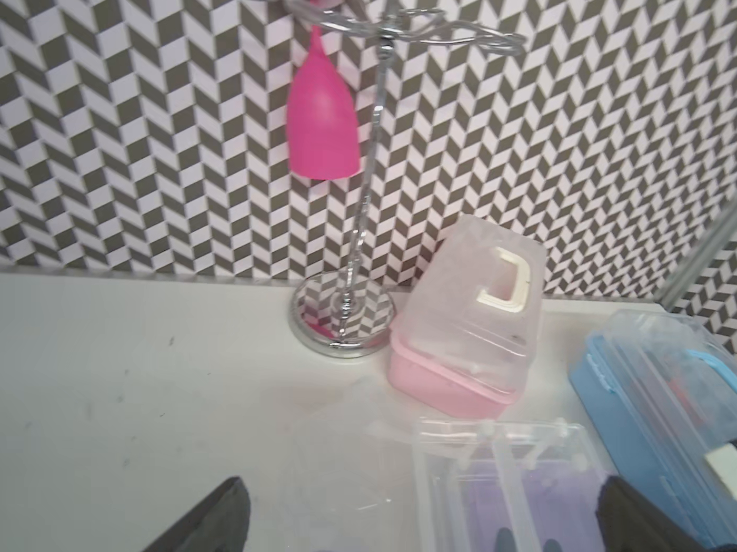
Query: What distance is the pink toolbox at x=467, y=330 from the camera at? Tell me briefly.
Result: That's 35.3 centimetres.
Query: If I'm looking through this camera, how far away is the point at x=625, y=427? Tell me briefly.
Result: Close to 38.6 centimetres.
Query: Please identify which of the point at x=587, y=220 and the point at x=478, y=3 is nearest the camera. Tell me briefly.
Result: The point at x=478, y=3, I think.
